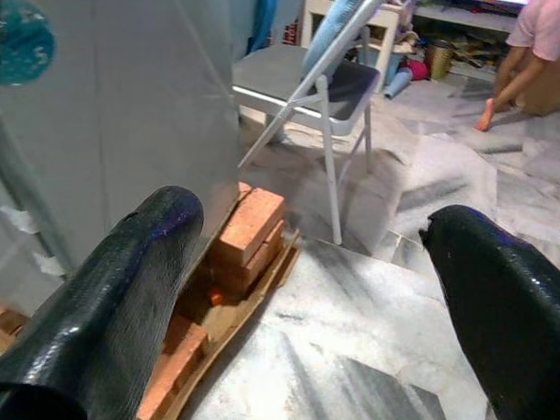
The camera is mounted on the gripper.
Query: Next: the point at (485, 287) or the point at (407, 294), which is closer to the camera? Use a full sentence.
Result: For the point at (485, 287) versus the point at (407, 294), closer to the camera is the point at (485, 287).
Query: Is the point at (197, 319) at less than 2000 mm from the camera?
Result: yes
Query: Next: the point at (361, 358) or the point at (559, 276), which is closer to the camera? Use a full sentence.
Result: Depth-wise, of the point at (361, 358) and the point at (559, 276), the nearer is the point at (559, 276).
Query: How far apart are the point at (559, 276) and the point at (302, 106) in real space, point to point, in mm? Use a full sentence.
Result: The point at (302, 106) lies at a distance from the point at (559, 276) of about 855 mm.
